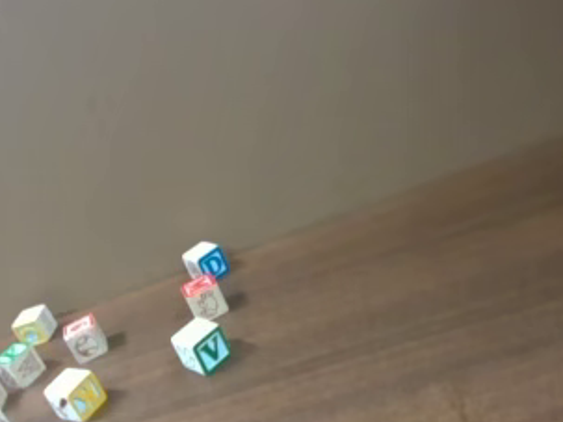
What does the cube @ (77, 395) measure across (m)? About 0.040 m
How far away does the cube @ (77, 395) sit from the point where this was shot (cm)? About 46.1 cm
